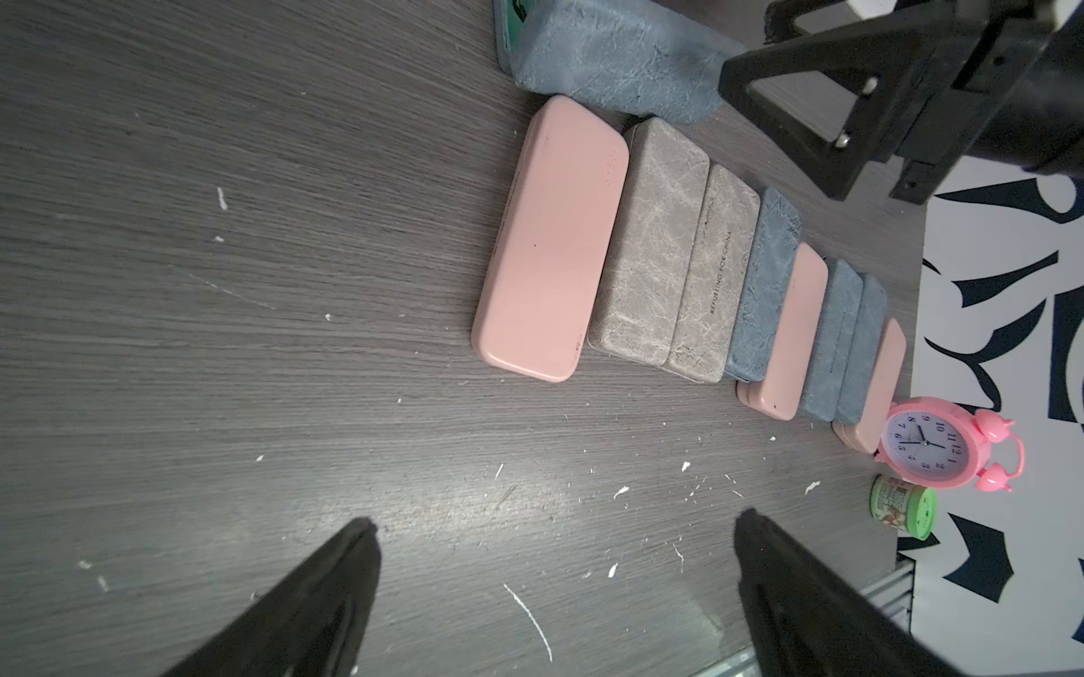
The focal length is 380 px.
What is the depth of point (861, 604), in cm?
6.8
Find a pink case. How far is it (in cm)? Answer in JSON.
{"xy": [536, 302], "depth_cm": 22.3}
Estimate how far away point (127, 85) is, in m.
0.161
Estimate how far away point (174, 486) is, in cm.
17.3
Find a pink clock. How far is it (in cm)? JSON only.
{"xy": [935, 440], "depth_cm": 49.1}
